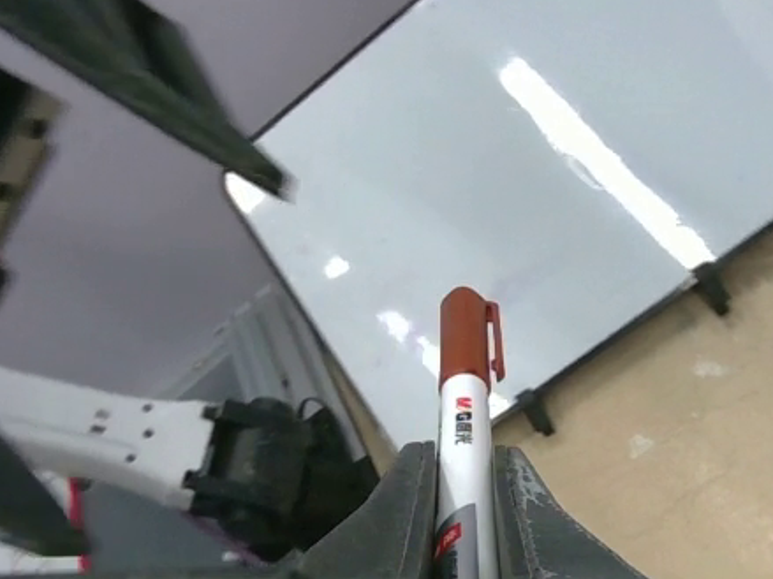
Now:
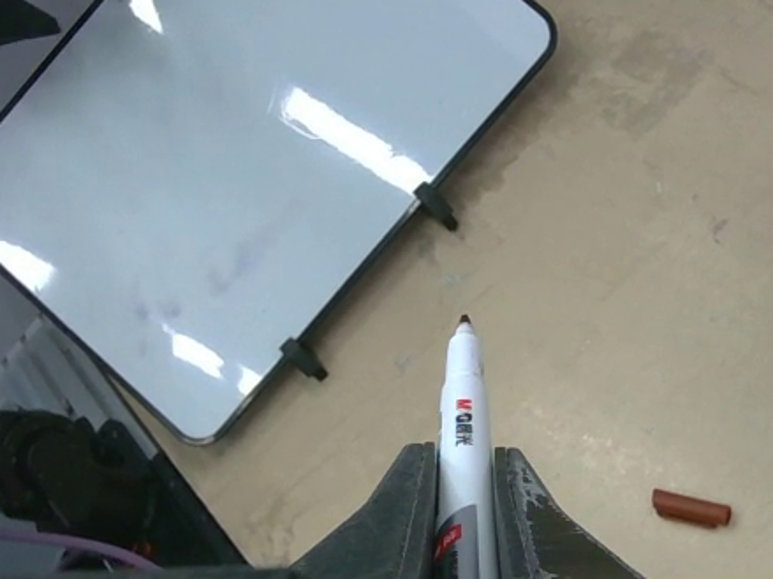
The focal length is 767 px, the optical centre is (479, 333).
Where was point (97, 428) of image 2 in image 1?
[309, 414]
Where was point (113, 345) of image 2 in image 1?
[352, 351]
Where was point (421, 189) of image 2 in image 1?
[701, 268]
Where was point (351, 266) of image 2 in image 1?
[606, 330]
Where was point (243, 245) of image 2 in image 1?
[501, 283]
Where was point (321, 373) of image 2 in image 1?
[547, 429]
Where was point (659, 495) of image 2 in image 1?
out of view
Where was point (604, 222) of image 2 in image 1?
out of view
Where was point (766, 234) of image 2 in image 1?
out of view
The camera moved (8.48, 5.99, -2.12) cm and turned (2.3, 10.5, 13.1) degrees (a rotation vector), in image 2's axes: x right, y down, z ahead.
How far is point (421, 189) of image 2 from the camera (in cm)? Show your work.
Same point in image 1: (701, 268)
Lens distortion: small
Corrected for the turn = (701, 268) rotated by (-2.3, -10.5, -13.1) degrees = (539, 269)
Disparity in x = 539 - 421 = 118 px
Pixels from centre = 539 - 479 = 60 px
Depth = (focal length * move right - pixels from centre * move ahead) / disparity = (767 * 8.48 - 60 * (-2.12)) / 118 = (6504.16 - (-127.2)) / 118 = 6631.36 / 118 = 56.2 cm
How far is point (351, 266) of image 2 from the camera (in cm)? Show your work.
Same point in image 1: (606, 330)
Lens distortion: small
Corrected for the turn = (606, 330) rotated by (-2.3, -10.5, -13.1) degrees = (465, 348)
Disparity in x = 465 - 351 = 114 px
Pixels from centre = 465 - 479 = -14 px
Depth = (focal length * move right - pixels from centre * move ahead) / disparity = (767 * 8.48 - (-14) * (-2.12)) / 114 = (6504.16 - 29.68) / 114 = 6474.48 / 114 = 56.8 cm
